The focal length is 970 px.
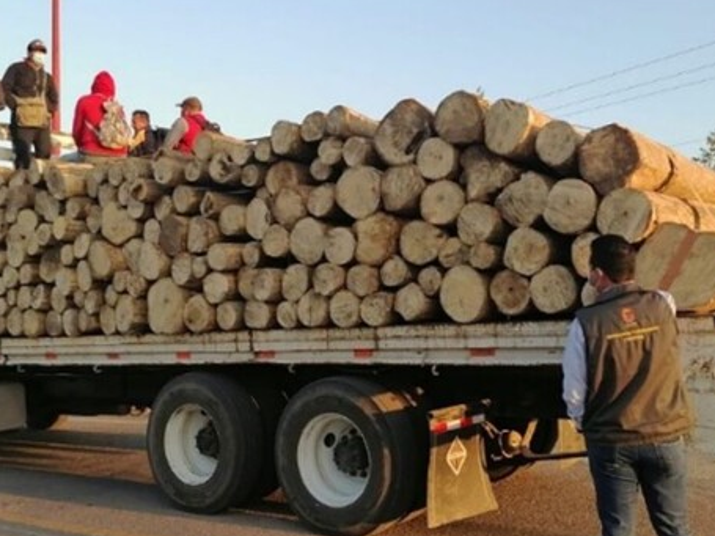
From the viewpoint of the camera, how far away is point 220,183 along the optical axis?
706cm

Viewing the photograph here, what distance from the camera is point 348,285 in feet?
20.4

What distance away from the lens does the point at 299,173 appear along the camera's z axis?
6.60 m

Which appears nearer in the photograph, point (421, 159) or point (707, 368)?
point (707, 368)

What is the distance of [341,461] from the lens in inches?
249

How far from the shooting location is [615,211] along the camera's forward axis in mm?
5062

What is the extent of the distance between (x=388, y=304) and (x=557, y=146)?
1.44 meters

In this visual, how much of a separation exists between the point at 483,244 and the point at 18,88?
6888 millimetres

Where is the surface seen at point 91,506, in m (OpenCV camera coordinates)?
(-2.03, 1.82, 7.42)

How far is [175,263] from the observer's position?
7.21m

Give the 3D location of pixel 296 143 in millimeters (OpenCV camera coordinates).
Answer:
(-415, -842, 6576)

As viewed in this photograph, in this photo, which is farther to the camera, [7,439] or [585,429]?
[7,439]

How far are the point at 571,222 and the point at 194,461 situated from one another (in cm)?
353

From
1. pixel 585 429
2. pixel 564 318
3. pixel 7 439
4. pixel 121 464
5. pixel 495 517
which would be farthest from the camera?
pixel 7 439

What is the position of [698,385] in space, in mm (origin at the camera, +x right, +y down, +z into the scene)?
(1728, 597, 4845)

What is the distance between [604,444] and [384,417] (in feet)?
6.84

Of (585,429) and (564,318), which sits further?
(564,318)

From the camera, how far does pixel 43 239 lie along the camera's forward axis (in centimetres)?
823

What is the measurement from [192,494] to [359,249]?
2.30m

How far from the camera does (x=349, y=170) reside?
6.22 metres

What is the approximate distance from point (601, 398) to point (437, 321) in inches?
75.3

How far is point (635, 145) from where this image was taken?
5.13 m

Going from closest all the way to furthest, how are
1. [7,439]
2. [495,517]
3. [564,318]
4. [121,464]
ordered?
[564,318], [495,517], [121,464], [7,439]
